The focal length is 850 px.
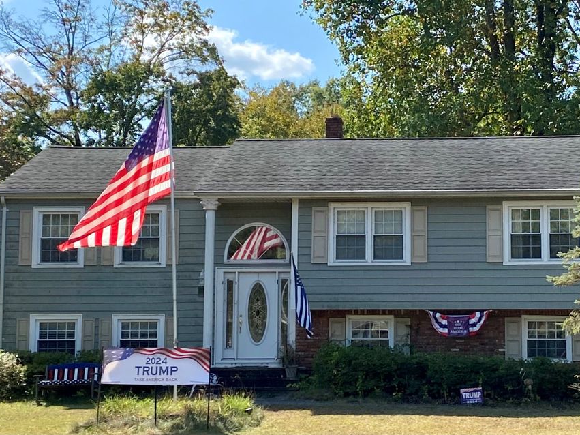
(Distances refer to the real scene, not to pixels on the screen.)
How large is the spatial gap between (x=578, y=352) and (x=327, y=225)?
18.2 ft

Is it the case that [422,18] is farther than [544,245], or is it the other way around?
[422,18]

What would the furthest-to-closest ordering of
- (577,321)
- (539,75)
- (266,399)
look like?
(539,75) > (266,399) > (577,321)

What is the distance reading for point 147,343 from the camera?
18.0 metres

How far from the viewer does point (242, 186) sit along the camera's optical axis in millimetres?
17245

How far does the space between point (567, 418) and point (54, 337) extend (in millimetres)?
10451

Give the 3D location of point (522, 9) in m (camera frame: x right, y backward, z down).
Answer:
(8.22, -29.99, -7.34)

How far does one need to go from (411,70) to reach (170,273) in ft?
51.5

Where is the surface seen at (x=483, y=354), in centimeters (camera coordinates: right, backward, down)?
(383, -1681, 272)

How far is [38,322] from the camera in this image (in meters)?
18.1

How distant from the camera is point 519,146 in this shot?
19215 mm

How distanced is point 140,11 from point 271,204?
66.4ft

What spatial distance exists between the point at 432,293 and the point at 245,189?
4.24 meters

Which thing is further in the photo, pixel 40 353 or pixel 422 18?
pixel 422 18

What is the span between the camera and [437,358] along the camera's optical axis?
15.3 metres

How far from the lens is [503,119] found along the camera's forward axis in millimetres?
30319

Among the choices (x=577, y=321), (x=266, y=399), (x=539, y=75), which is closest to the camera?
(x=577, y=321)

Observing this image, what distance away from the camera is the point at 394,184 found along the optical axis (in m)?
17.0

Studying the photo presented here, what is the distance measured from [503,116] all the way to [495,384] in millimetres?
16926

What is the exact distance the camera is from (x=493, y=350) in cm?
1682

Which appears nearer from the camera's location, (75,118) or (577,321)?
(577,321)

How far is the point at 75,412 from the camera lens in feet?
47.7

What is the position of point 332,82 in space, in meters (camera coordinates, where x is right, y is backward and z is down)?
(2.73, -54.14, -8.59)
